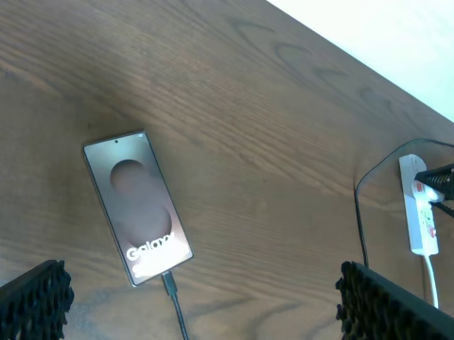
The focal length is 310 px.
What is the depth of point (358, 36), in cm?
64.2
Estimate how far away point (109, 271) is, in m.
0.32
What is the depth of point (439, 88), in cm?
75.4
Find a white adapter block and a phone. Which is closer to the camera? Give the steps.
White adapter block: pixel (420, 194), depth: about 59.8 cm
Phone: pixel (145, 222), depth: about 34.1 cm
Depths: 34.1 < 59.8
Answer: phone
